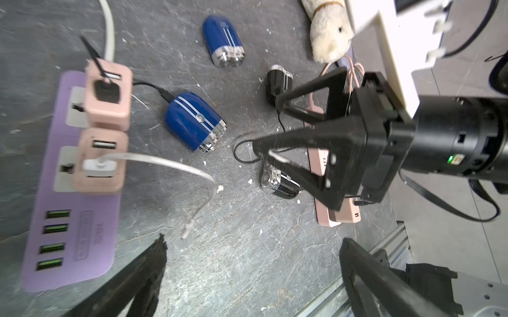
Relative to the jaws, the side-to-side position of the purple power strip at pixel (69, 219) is 5 inches left.
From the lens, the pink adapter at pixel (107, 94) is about 5 inches away.
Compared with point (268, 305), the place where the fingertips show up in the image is higher.
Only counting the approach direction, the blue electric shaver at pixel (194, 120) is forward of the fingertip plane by 5 inches.
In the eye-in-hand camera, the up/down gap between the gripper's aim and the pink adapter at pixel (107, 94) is 3 inches up.
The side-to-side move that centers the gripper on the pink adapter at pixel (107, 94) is 4 inches left.
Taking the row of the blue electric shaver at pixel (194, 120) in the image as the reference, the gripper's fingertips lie below it.
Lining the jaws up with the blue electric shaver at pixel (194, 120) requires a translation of 3 inches left and 1 inch up.
